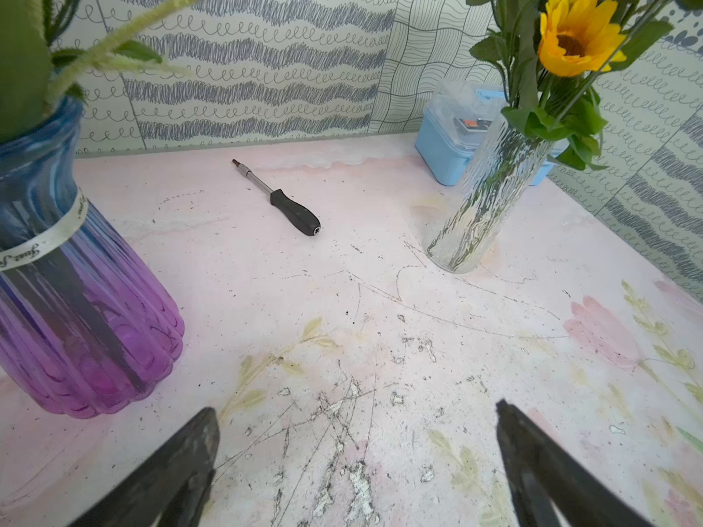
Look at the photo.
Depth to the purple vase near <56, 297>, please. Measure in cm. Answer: 16.3 centimetres
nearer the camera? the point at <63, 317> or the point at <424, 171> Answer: The point at <63, 317>
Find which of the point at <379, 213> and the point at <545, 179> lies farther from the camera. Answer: The point at <545, 179>
